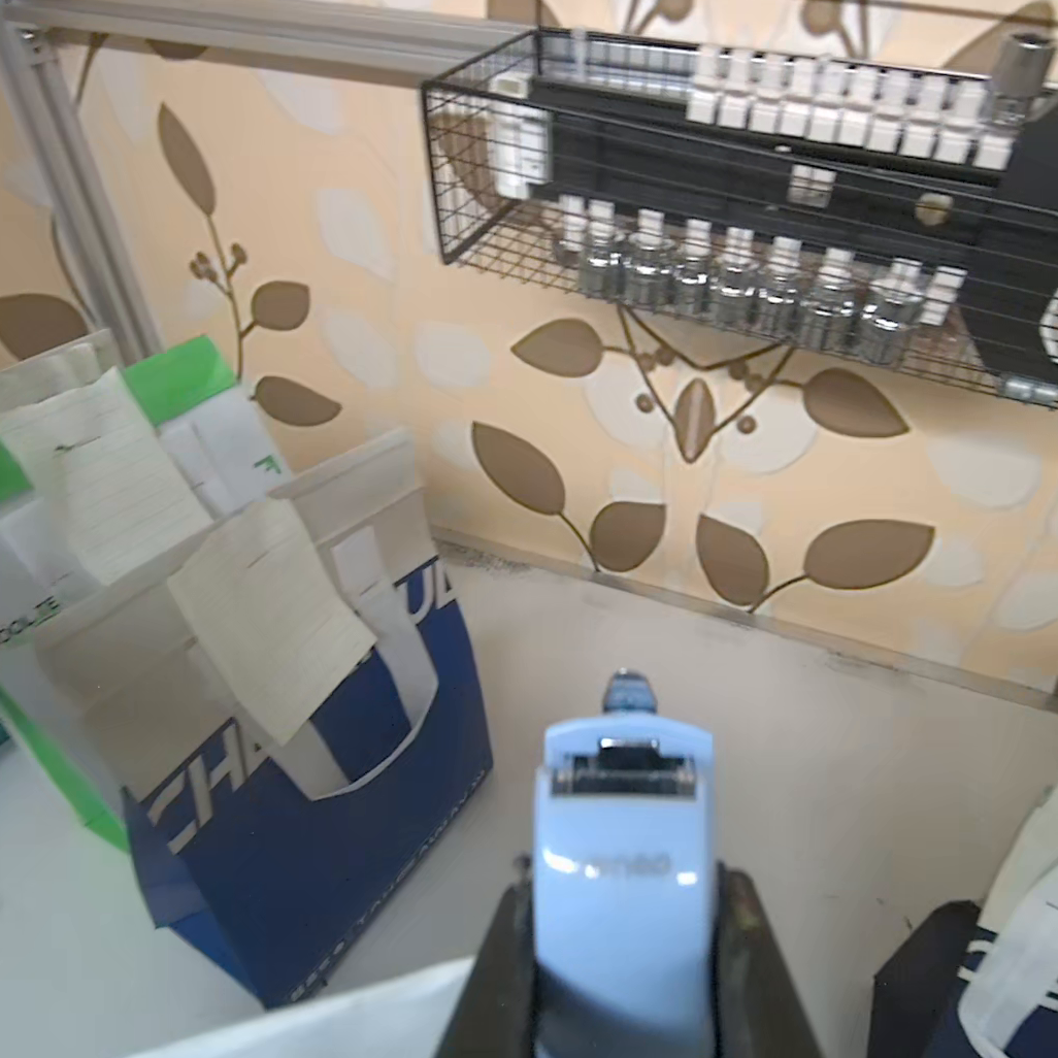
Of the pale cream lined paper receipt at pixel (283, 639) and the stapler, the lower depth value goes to the stapler.
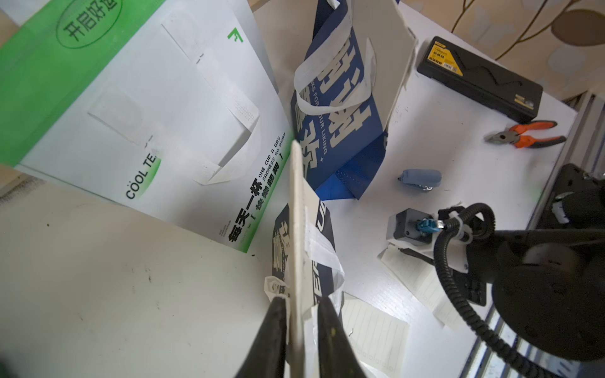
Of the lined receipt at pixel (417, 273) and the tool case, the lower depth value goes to the lined receipt.
